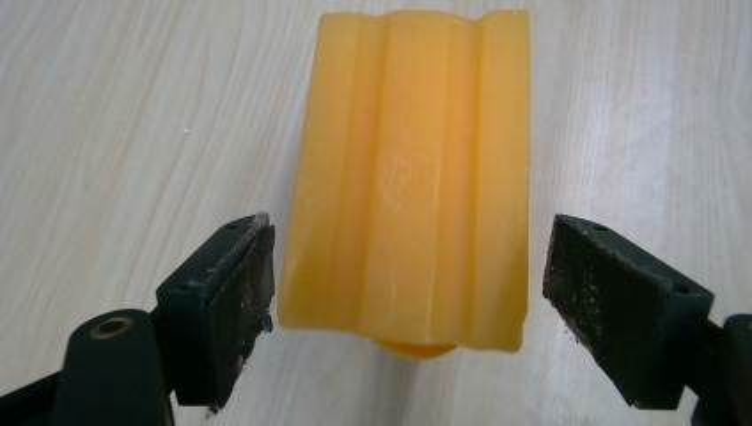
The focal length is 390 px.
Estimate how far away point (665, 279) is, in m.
0.07
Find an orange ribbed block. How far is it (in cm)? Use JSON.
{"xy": [412, 174], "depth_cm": 11.3}
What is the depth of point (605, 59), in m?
0.21
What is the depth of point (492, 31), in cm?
12.3
